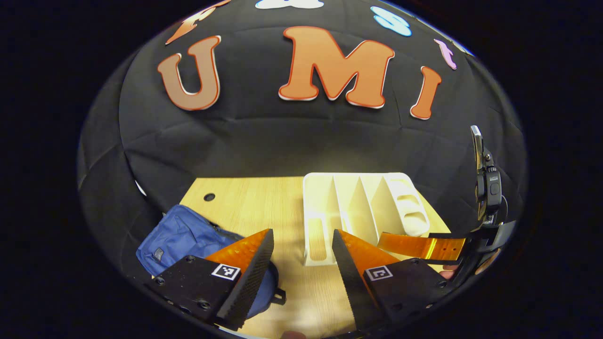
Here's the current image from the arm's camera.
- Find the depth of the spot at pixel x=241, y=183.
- 66 cm
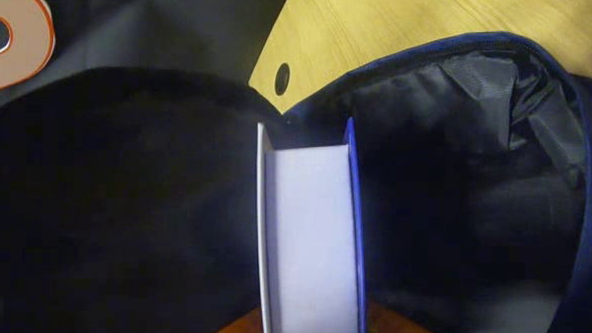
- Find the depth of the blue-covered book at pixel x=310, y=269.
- 10 cm
